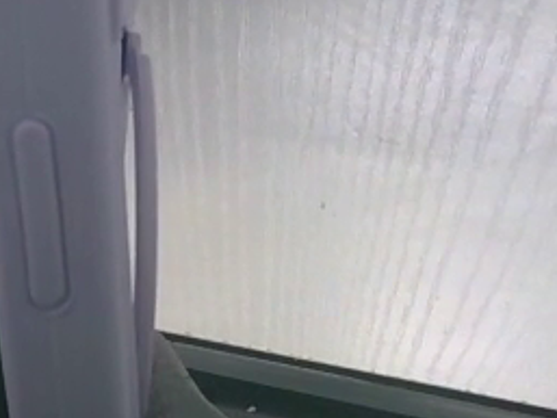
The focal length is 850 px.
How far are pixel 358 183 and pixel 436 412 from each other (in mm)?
99

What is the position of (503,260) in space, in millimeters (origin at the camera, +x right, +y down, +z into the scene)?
(49, 12, 201)

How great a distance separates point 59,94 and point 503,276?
15.5 centimetres

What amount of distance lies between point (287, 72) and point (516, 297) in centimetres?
8.2

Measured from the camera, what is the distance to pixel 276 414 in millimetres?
280

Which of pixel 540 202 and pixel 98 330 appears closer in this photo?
pixel 98 330

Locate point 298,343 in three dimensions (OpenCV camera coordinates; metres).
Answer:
(0.005, 0.039, 0.246)

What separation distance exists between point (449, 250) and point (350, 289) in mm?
30

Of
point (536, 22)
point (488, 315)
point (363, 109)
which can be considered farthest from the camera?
point (488, 315)

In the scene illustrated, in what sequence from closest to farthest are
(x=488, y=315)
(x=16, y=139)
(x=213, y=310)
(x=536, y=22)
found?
(x=16, y=139) → (x=536, y=22) → (x=488, y=315) → (x=213, y=310)

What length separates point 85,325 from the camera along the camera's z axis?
76 millimetres

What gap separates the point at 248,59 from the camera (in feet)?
0.554

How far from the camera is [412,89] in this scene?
0.551 ft

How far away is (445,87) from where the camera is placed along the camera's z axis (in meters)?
0.166

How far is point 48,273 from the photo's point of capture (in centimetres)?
7.4

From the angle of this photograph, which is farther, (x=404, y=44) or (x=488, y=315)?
(x=488, y=315)

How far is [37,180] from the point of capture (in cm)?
7.1

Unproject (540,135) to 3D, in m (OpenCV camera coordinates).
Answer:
(0.048, -0.014, 0.171)

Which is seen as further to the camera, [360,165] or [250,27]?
[360,165]

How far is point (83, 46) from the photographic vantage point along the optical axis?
69 mm

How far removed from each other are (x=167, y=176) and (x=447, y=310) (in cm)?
7.7

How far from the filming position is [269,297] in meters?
0.231

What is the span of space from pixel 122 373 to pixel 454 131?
0.361ft
